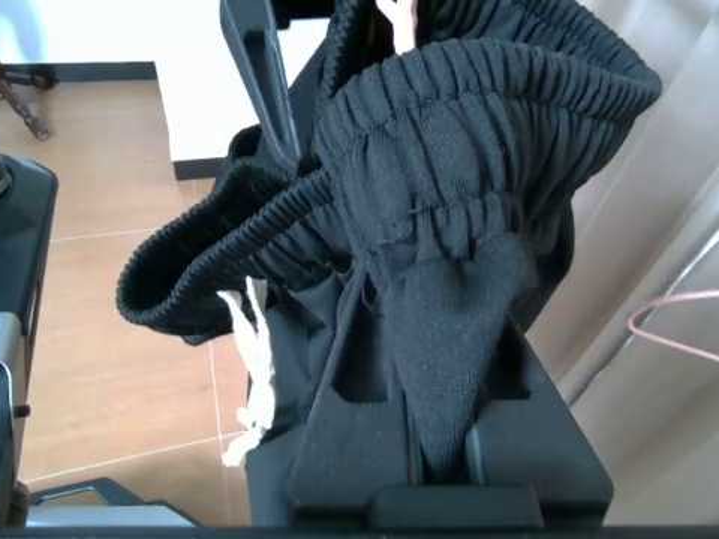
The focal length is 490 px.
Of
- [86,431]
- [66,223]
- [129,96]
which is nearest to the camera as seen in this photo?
[86,431]

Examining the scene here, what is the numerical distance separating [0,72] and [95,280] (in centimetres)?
102.2

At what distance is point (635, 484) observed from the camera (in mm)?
937

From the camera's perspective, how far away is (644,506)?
92.4 cm

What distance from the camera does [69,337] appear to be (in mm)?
1353

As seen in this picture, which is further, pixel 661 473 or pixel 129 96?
pixel 129 96

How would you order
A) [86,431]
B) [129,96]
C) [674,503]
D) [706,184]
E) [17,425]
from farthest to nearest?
[129,96]
[86,431]
[674,503]
[706,184]
[17,425]

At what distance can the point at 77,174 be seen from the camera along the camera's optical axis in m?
1.78

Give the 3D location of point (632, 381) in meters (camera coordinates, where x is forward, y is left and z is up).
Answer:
(0.882, -0.517, -0.210)

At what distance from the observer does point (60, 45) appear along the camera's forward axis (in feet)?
6.74

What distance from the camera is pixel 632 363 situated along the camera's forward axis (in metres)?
0.87

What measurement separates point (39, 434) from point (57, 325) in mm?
319

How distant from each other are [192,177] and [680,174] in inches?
63.95

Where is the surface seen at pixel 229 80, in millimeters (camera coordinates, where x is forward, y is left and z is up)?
(1632, 432, 638)

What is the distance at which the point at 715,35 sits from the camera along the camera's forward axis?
1.933 ft

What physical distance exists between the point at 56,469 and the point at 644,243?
52.22 inches

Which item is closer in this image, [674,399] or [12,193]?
[12,193]

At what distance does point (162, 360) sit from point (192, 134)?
2.709 ft

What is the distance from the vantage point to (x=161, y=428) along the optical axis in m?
1.23

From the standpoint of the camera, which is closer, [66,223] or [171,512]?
[171,512]

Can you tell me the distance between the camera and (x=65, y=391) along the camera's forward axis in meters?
1.25

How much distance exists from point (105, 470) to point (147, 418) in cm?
14.6

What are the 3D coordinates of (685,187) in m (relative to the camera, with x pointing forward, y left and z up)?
(0.690, -0.486, 0.122)
